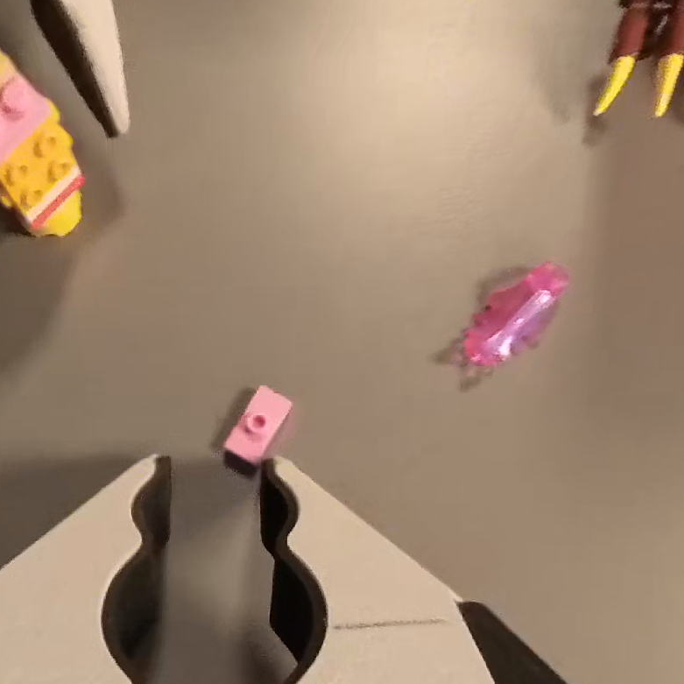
| the assembly near (5, 133) to the small pink plate near (257, 426) dist | 2.9 inches. |
| dist point (666, 266) to point (462, 565) | 3.1 inches. |
| the assembly near (5, 133) distance from lens | 5.5 inches. |
